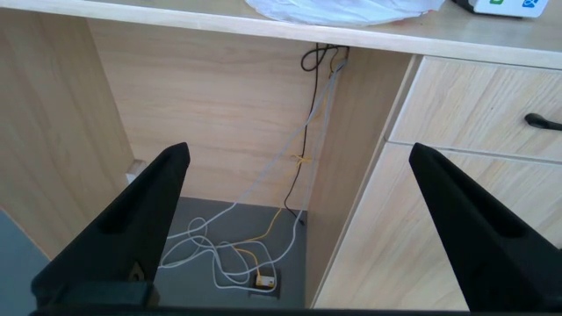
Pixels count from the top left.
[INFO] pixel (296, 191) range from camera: 118.5 cm
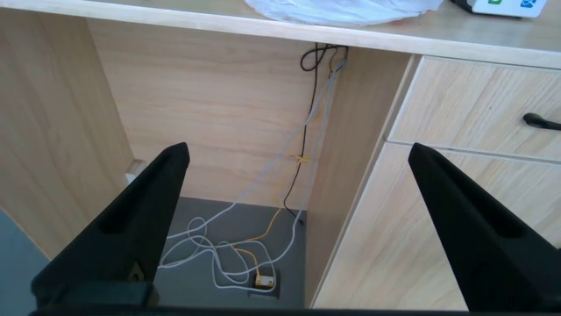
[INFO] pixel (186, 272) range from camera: 106.6 cm
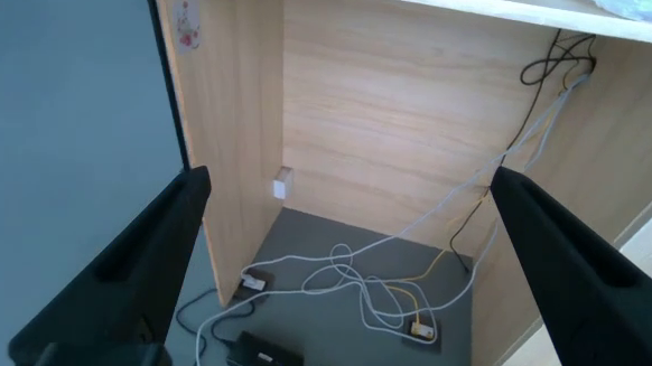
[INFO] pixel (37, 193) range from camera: 143.0 cm
